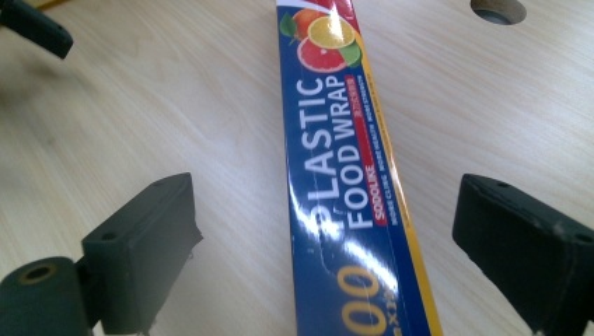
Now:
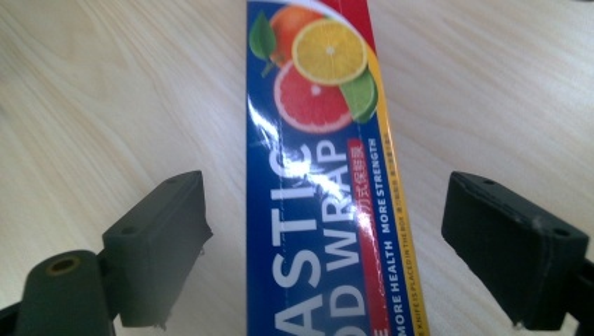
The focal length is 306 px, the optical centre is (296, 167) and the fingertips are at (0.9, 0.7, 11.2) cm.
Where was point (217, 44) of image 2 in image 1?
[247, 48]
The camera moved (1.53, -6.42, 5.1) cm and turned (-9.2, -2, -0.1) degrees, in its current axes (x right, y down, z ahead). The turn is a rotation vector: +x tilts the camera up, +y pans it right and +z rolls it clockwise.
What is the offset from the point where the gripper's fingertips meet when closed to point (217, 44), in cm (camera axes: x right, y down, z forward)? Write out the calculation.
Same point in image 1: (247, 48)
Lens distortion: small
With the camera's turn undone = (247, 48) rotated by (9.2, 2, 0.1) degrees = (255, -12)
Shift in y = -12 - 44 = -56 px
Pixels from centre = -12 - 167 = -179 px
Depth = (focal length · move down - pixels from centre · move ahead) / shift = (306 · (-6.42) - (-179) · 5.1) / (-56) = (-1964.52 - (-912.9)) / (-56) = -1051.62 / (-56) = 18.8 cm
Right of the camera ≈ -4.9 cm
Down from the camera ≈ -7.7 cm
From the fingertips = (right, down, depth) - fingertips = (-4.9, -7.7, 18.8) - (0.9, 0.7, 11.2) = (-5.8, -8.4, 7.6) cm
Is that point where the fingertips would close? no
